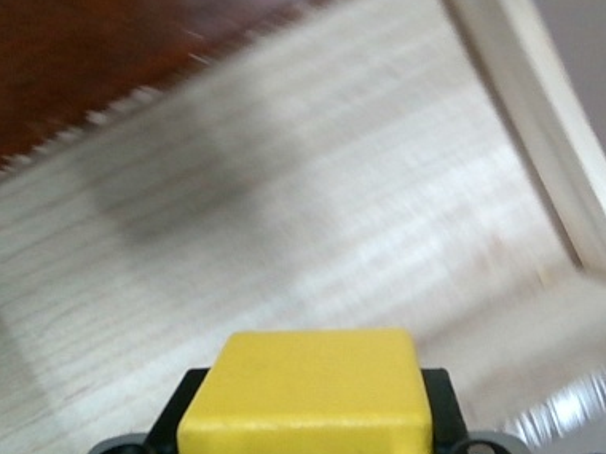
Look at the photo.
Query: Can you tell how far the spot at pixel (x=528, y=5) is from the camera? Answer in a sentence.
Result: It's 208 millimeters away.
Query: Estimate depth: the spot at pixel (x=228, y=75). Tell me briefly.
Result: Maybe 264 millimeters.
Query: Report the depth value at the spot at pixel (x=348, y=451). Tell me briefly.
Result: Approximately 120 millimeters.
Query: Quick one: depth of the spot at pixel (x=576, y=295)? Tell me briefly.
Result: Roughly 250 millimeters.
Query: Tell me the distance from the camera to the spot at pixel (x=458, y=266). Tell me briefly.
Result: Approximately 270 millimeters.
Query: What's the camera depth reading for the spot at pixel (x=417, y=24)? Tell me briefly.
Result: Approximately 258 millimeters.
